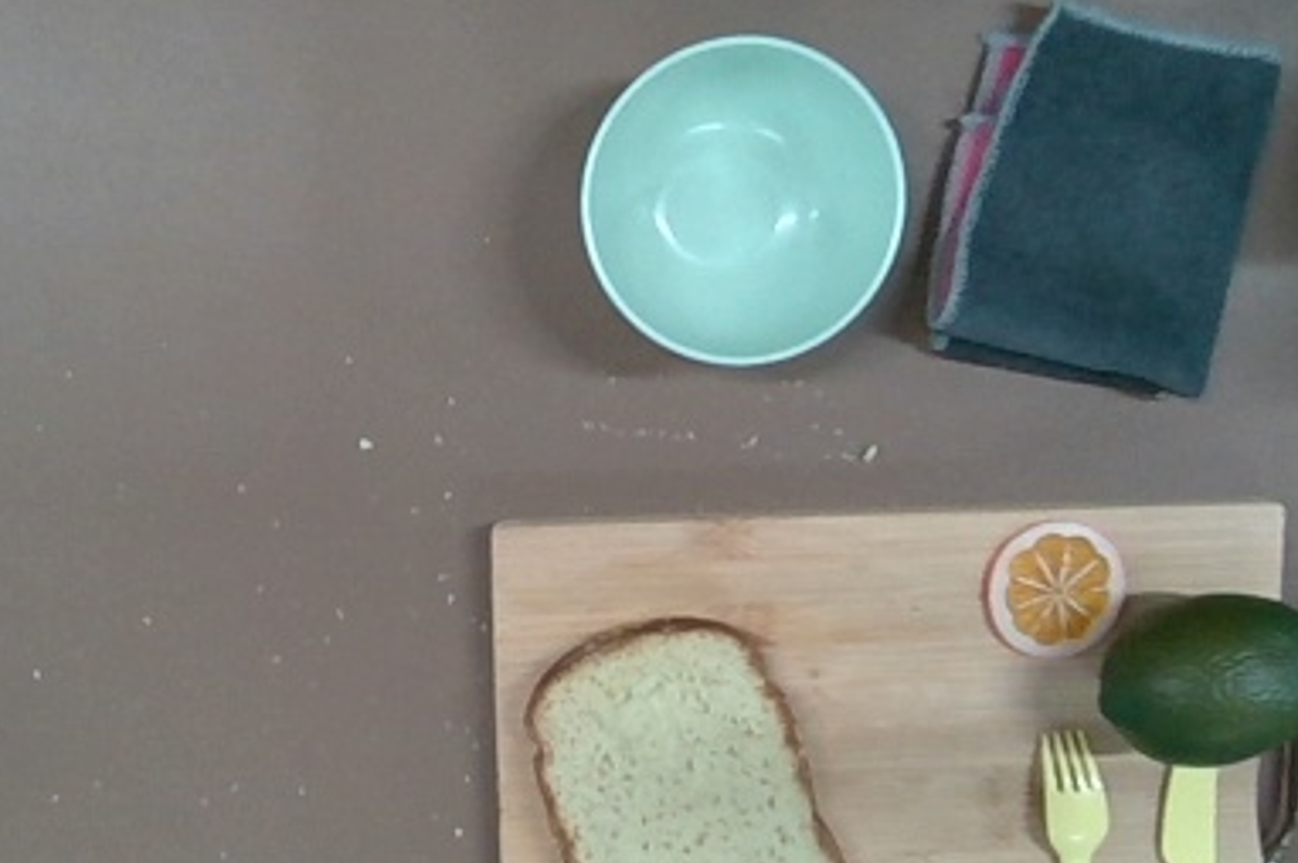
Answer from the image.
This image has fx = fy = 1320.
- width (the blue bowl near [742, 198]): 4.7 inches
